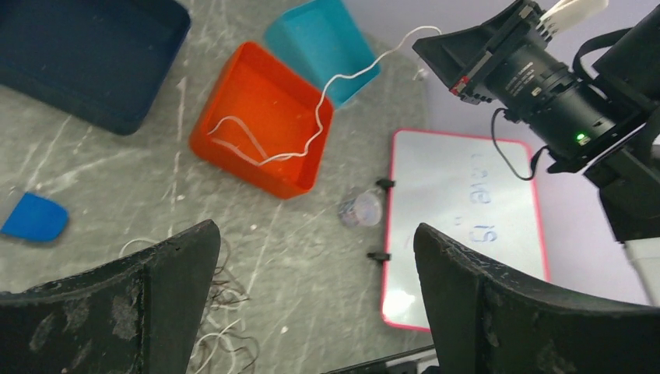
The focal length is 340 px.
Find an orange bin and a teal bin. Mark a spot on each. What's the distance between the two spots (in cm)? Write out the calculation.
Orange bin: pixel (260, 93), depth ≈ 56.0 cm
Teal bin: pixel (314, 39), depth ≈ 67.3 cm
Offset across the image ≈ 16.6 cm
Depth offset = 67.3 − 56.0 = 11.3 cm
Total distance = √(offset across the image² + depth offset²) = √(16.6² + 11.3²) = 20.1 cm
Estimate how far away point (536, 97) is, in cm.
29.7
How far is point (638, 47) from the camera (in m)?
0.245
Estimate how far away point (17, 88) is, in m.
0.351
